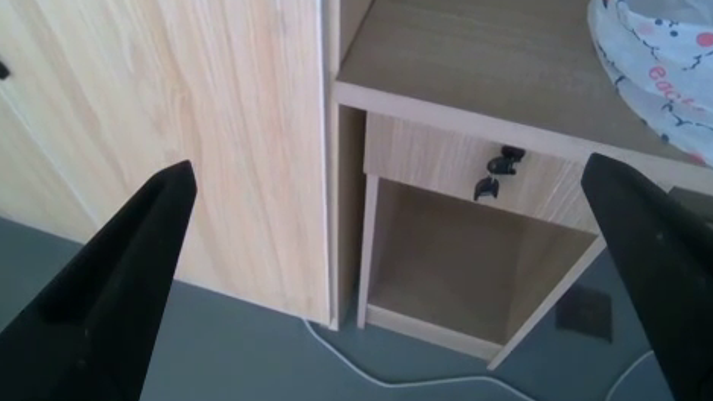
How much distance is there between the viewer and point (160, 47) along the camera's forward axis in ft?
1.59

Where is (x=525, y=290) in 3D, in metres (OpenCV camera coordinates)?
(0.289, 0.157, 0.864)

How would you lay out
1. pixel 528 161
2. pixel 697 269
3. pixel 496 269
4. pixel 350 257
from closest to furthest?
pixel 697 269, pixel 528 161, pixel 350 257, pixel 496 269

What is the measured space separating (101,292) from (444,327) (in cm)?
89.7

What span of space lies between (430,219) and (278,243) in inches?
16.12

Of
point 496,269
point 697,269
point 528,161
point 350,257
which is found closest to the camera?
point 697,269

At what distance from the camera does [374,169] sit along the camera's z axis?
1.895 ft

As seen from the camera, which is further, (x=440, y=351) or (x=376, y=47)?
(x=440, y=351)

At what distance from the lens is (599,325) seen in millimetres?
1081

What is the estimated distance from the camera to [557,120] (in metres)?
0.45

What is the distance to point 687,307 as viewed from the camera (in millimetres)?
91

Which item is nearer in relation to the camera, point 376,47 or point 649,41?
point 649,41

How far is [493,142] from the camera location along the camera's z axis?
1.526ft

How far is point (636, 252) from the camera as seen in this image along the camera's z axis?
0.11 metres

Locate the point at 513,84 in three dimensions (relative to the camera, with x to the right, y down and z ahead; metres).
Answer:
(0.147, -0.108, 0.472)

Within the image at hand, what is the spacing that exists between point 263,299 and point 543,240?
52.1 centimetres

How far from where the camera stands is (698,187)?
44.3 centimetres

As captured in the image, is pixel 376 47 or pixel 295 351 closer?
pixel 376 47

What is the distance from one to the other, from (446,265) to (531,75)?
578 millimetres

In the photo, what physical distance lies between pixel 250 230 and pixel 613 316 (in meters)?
0.82

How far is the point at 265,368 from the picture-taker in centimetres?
99.2

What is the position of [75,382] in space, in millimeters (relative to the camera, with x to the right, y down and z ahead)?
(-43, 28, 75)

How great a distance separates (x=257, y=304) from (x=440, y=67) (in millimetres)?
745
